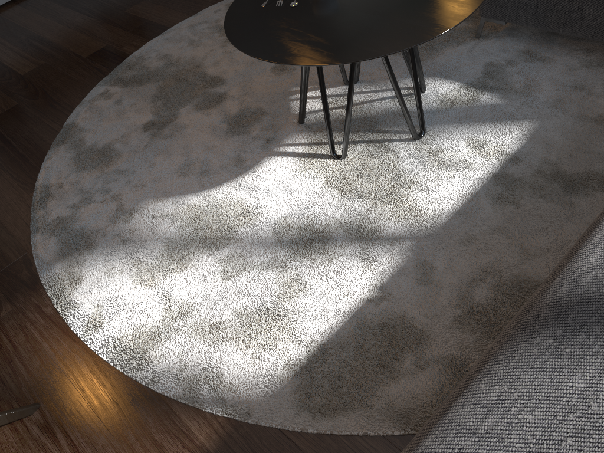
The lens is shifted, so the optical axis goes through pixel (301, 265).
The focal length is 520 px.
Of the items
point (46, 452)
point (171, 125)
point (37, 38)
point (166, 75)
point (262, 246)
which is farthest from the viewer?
point (37, 38)

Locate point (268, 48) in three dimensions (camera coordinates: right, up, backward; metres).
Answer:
(-0.10, 0.64, -1.54)

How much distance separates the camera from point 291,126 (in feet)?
6.77

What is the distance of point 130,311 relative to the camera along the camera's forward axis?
1.60 meters

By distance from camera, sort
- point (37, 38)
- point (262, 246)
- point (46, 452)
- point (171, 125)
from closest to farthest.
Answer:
point (46, 452) → point (262, 246) → point (171, 125) → point (37, 38)

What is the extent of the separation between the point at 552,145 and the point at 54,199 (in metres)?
1.84

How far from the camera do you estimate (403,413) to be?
1.23 meters

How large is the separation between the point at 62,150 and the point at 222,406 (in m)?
1.54

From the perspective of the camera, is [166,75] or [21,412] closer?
[21,412]

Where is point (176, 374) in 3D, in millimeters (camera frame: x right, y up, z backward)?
(-343, -297, -1419)

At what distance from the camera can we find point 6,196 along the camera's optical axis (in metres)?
2.16

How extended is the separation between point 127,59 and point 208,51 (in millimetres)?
463

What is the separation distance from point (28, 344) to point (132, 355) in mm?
377

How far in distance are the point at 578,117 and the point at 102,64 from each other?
7.60 feet

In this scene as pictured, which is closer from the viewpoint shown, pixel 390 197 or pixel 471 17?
pixel 390 197

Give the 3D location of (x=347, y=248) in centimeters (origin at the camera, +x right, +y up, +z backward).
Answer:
(14, 5, -159)

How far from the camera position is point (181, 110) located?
230 centimetres

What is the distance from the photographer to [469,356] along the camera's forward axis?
4.23ft

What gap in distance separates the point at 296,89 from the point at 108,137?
0.85 meters

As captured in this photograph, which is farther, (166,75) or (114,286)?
(166,75)

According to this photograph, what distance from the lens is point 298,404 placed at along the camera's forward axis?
1296mm

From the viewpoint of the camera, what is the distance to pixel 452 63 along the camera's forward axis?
213cm

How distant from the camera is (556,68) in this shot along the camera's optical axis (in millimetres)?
1977
